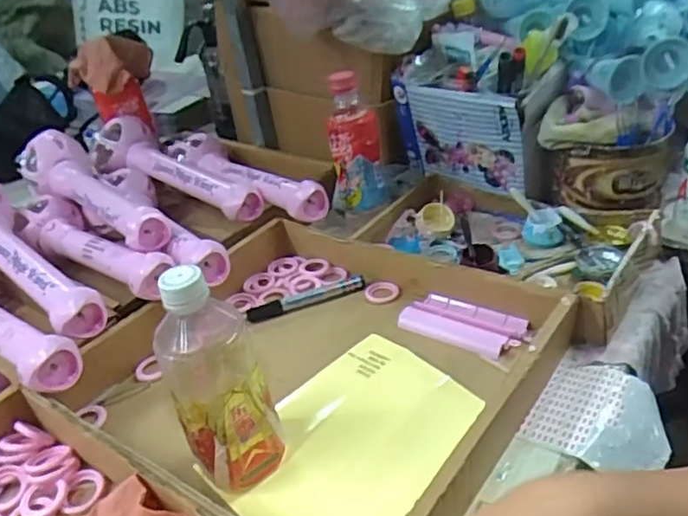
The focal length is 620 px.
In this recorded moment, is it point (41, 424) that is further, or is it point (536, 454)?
point (41, 424)

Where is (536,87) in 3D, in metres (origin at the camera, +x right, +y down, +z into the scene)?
(0.224, -0.198, 0.717)

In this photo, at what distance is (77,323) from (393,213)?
387 millimetres

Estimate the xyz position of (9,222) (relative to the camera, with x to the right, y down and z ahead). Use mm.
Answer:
(-407, -43, 766)

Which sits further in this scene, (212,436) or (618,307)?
(618,307)

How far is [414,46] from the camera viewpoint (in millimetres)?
782

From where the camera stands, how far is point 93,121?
1244mm

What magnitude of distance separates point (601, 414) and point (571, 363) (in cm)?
6.7

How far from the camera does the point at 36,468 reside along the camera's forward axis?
51.2cm

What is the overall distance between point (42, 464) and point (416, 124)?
558 millimetres

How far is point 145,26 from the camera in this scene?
5.788 ft

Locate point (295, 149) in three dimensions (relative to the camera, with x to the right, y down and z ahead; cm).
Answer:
(-8.1, -18.2, 104.3)

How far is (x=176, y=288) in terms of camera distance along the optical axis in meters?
0.408

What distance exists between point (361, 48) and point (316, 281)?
0.291 metres

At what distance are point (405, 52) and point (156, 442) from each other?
52.3 cm

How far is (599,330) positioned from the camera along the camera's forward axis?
58.4cm

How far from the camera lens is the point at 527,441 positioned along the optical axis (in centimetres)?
50.3

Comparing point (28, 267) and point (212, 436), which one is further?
point (28, 267)

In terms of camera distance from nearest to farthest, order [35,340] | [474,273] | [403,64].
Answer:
[35,340] → [474,273] → [403,64]

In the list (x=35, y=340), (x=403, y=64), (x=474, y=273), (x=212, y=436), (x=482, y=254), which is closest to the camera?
(x=212, y=436)

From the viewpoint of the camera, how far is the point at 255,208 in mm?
784

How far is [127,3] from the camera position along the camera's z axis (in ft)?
5.622

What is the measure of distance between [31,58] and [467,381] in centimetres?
197.9
